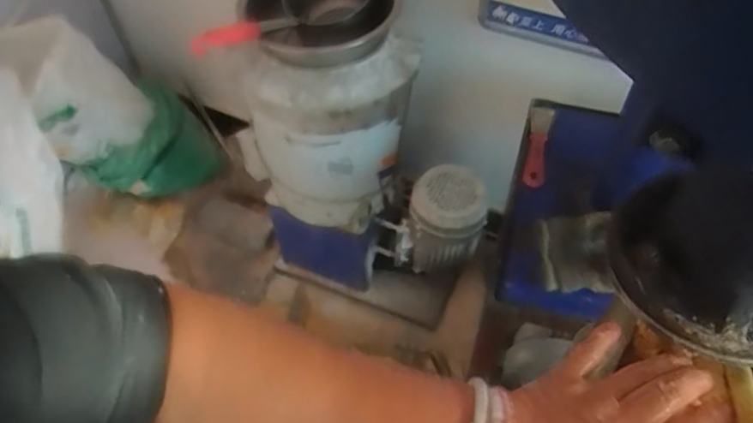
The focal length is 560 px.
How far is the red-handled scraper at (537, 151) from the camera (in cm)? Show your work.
Edges: (543, 107), (533, 187)
Physical size ≈ 13.6 cm
Size in the image = √((543 - 533)² + (187 - 107)²) = 81 px
Distance = focal length · physical size / size in the image = 560 · 13.6 / 81 = 94.0 cm
